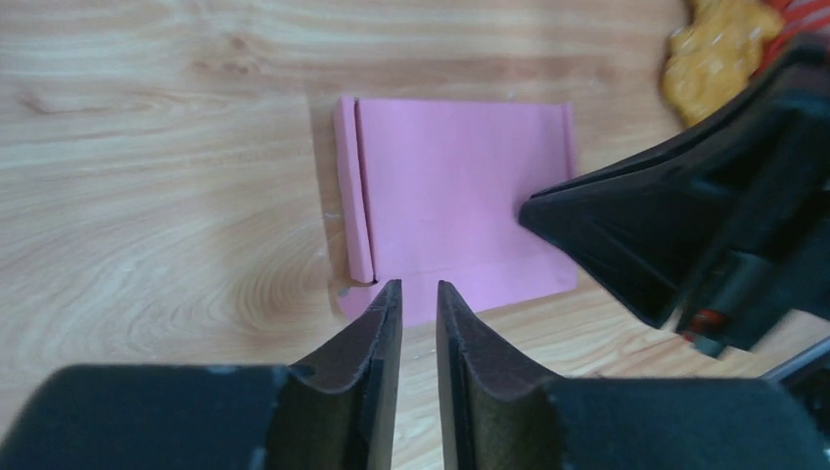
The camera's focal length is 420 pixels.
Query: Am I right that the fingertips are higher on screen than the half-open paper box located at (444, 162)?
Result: no
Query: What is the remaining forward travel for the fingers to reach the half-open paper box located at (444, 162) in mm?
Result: 75 mm
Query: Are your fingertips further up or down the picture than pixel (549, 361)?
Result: up
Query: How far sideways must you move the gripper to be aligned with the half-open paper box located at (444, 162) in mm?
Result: right by 12 mm
